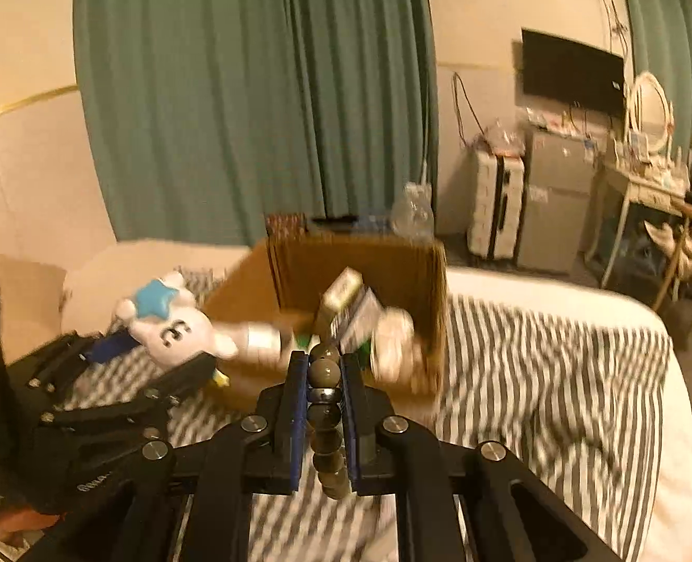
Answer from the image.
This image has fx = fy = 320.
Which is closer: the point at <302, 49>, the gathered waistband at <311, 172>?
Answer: This photo doesn't show any gathered waistband.
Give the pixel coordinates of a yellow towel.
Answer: The camera can't see the yellow towel from here.
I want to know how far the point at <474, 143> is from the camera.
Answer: ~68 inches
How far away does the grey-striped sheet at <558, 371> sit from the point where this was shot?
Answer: ~14 inches
